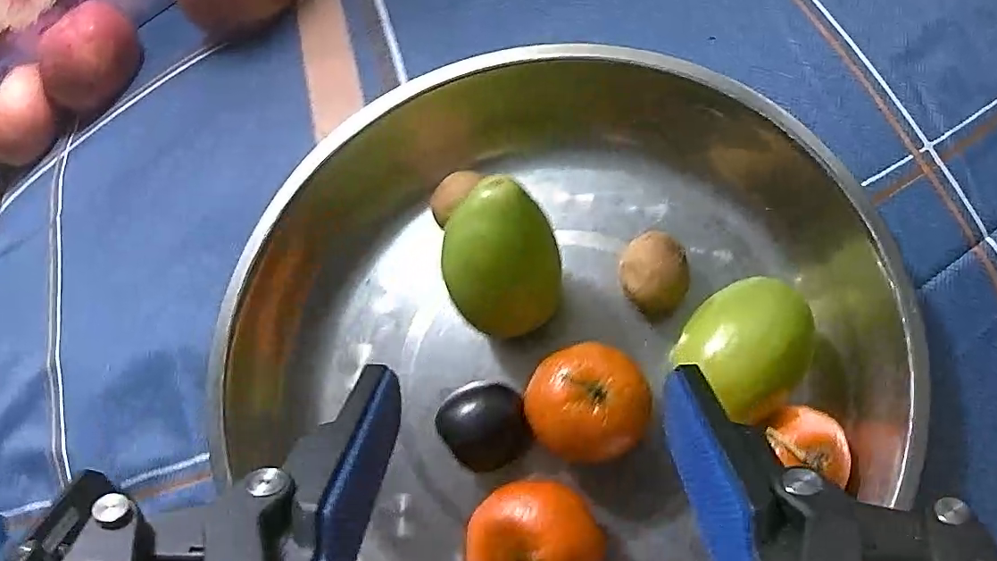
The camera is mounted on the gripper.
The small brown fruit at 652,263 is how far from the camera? about 17.0 centimetres
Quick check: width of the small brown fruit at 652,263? about 2.5 centimetres
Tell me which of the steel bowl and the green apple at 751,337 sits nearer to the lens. the green apple
